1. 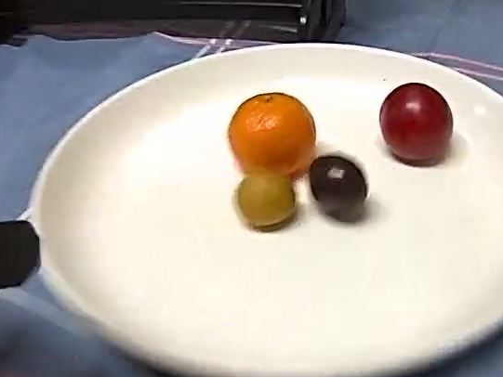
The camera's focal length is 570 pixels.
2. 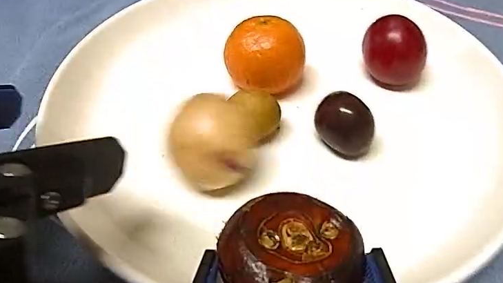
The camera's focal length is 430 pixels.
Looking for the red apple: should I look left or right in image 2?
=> right
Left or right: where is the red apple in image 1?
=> right
